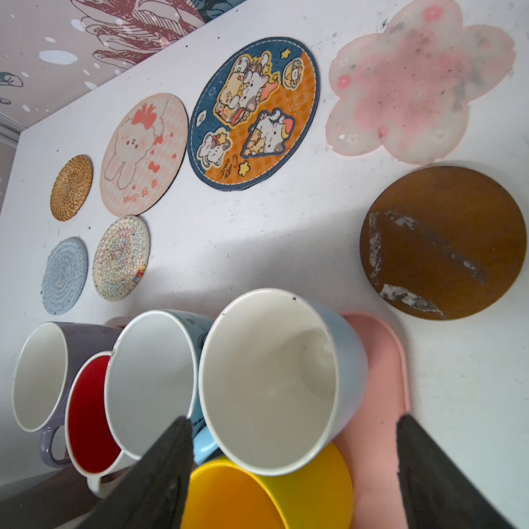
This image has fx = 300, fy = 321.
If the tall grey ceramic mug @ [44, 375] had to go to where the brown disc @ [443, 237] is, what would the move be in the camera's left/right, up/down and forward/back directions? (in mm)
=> Right 359 mm, up 123 mm, back 79 mm.
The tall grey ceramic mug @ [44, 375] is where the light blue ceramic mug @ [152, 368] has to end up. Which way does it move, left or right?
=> Left.
